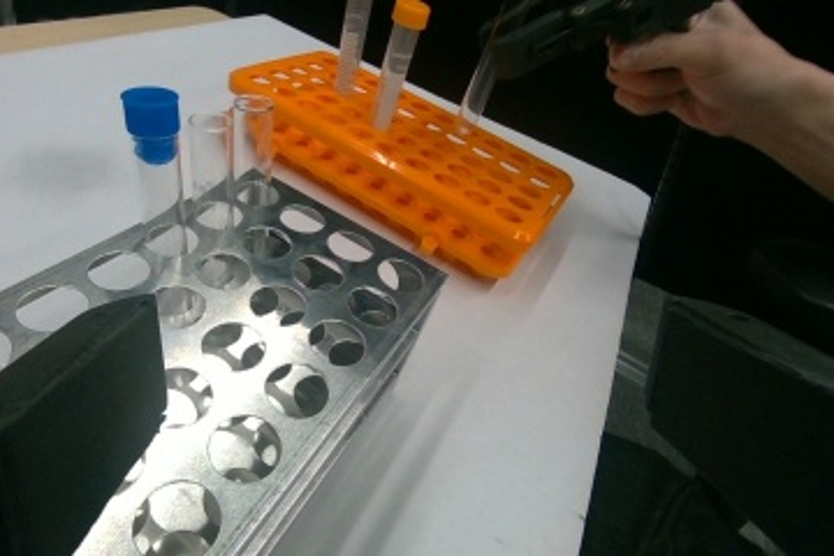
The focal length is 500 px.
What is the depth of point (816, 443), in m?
0.061
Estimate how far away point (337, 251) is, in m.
0.206
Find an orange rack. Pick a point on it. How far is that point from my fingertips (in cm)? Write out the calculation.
Where the fingertips would meet: pixel (402, 311), depth ≈ 11.4 cm
Orange rack: pixel (443, 179), depth ≈ 32.7 cm
Ahead = object depth - fingertip depth = 32.7 - 11.4 = 21.3 cm
Right of the fingertips ≈ 4.5 cm
Down from the fingertips ≈ -7.2 cm
Straight-line distance = sqrt(ahead^2 + right^2 + down^2) = sqrt(21.3^2 + 4.5^2 + (-7.2)^2) = 22.9 cm
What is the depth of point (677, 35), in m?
0.291
